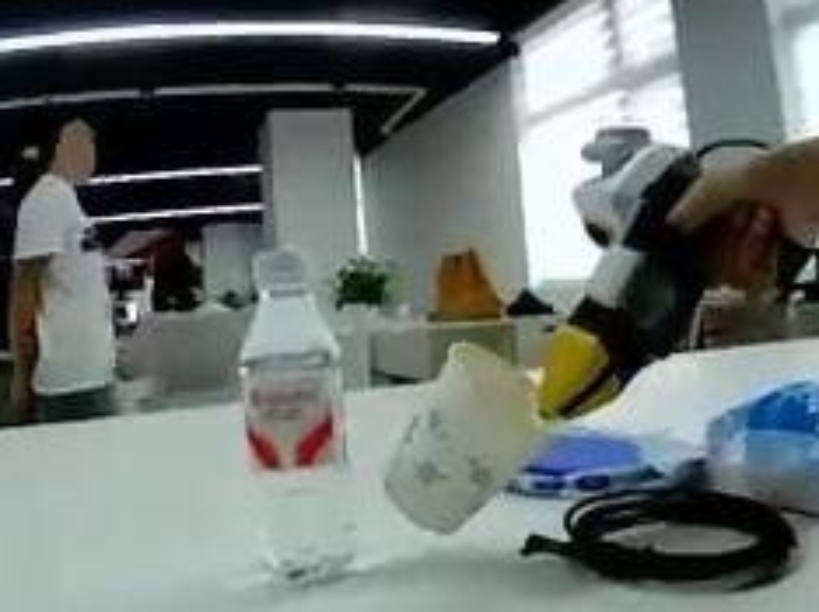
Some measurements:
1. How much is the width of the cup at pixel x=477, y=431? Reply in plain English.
A gripper closing on the cup at pixel x=477, y=431 needs an opening of about 58 mm.
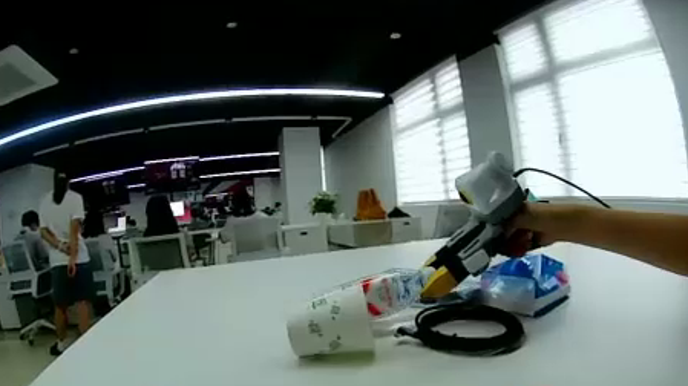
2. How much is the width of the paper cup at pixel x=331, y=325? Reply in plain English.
A gripper closing on the paper cup at pixel x=331, y=325 needs an opening of about 82 mm.
